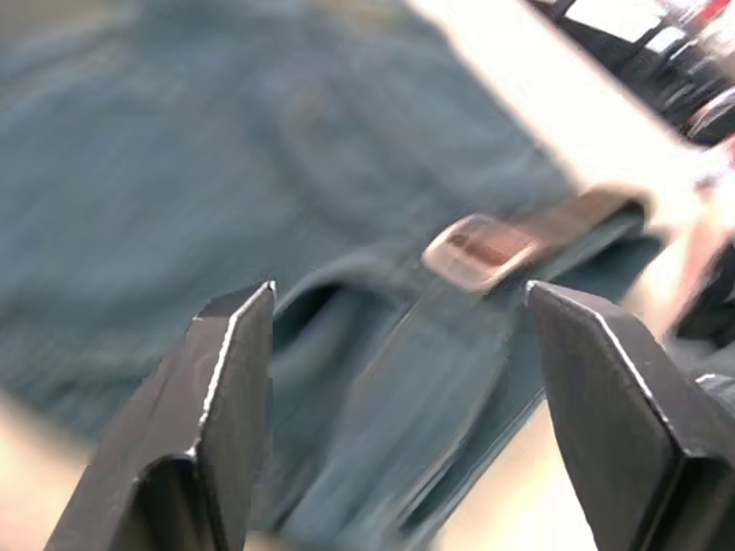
[request] Estimate how far from the lens the point at <662, 454> is.
[reply] 6.2 centimetres.
[request] What distance separates the point at <570, 236> from the camera?
[reply] 27.5 centimetres.
[request] Camera distance of the point at <194, 332>?
[reply] 7.4 centimetres.
[request] Give me the depth of the point at <682, 465>.
[reply] 5.9 centimetres.
[request] Report the depth value at the point at <632, 242>.
[reply] 33.9 centimetres.
